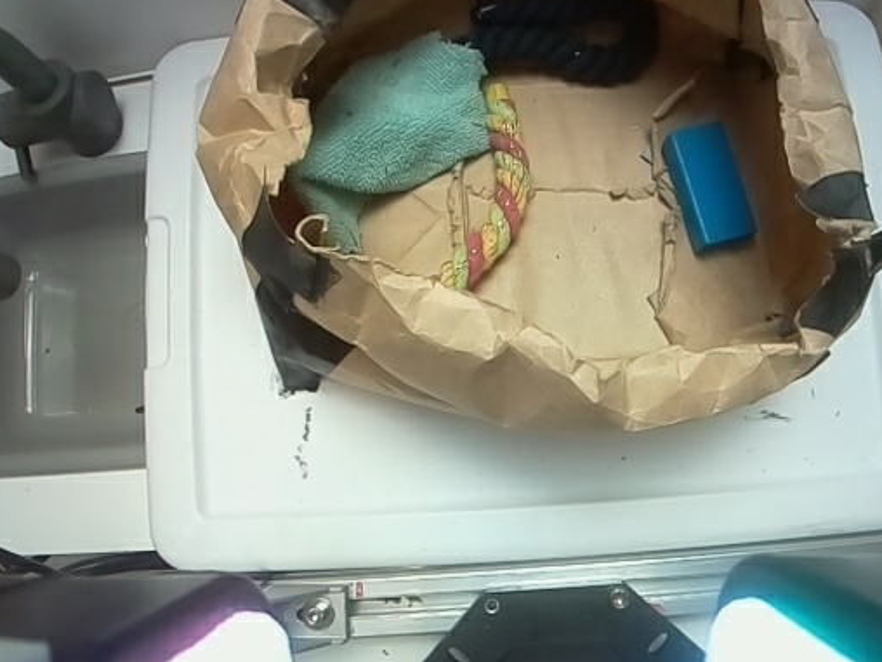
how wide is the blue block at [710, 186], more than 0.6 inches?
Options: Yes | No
Yes
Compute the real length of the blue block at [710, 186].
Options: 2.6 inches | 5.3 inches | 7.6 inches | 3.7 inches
2.6 inches
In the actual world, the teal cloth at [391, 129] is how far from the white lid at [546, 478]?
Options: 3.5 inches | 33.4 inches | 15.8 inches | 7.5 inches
7.5 inches
